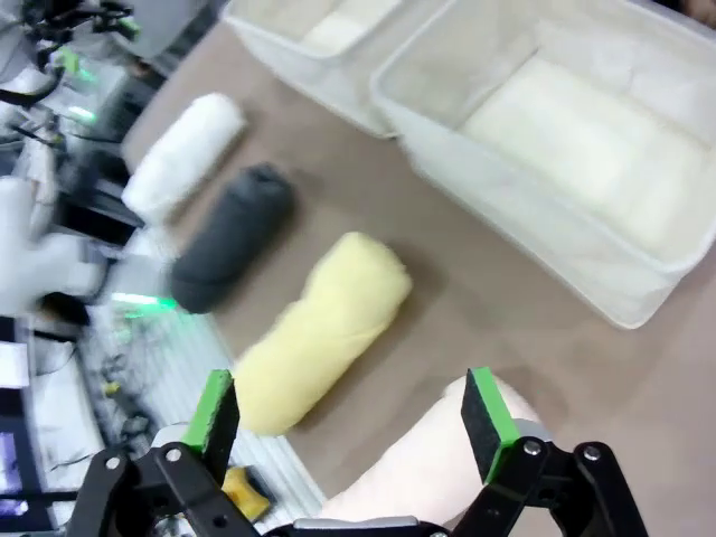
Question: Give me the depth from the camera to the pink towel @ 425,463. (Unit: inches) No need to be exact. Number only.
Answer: 11

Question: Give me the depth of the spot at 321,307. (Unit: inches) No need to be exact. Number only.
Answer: 13

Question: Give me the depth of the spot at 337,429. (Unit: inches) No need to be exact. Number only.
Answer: 15

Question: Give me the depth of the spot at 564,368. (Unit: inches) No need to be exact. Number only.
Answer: 12

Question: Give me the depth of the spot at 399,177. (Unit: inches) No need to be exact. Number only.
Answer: 17

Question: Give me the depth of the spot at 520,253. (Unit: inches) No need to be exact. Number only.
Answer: 14

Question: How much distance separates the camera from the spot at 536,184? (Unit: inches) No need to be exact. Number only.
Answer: 9

